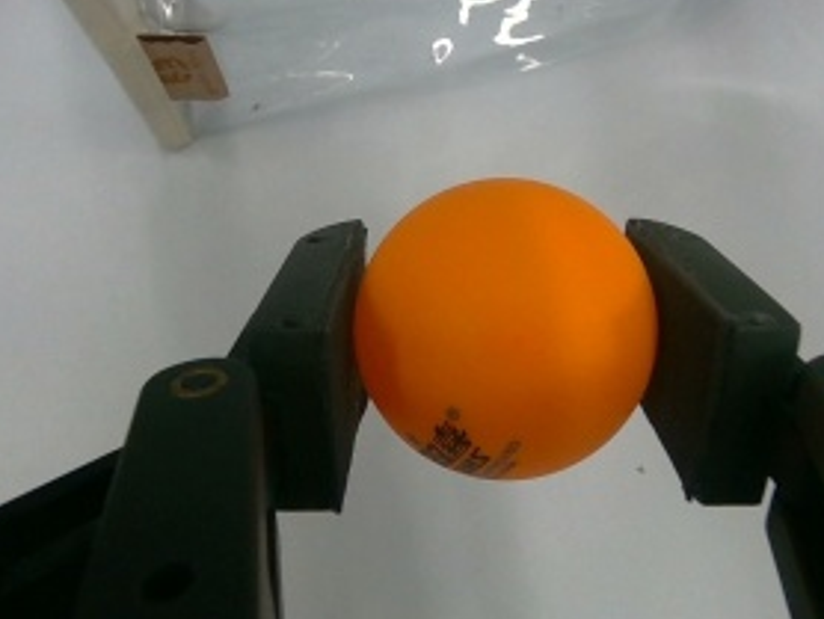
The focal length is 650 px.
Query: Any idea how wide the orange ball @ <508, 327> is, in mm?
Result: Around 41 mm
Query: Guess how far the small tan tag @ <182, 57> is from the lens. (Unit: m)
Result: Around 0.178 m
